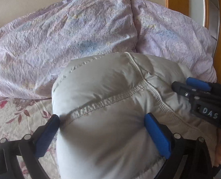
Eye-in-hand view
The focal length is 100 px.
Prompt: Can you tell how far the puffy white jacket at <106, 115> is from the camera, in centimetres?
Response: 10.4

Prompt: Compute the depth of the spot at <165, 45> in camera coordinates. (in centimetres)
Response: 28.1

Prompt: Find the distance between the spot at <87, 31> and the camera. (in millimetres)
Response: 234

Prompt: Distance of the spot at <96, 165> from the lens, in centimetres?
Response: 7.3

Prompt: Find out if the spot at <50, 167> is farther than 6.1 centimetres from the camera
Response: Yes

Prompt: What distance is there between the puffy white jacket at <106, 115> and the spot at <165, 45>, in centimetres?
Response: 30.8

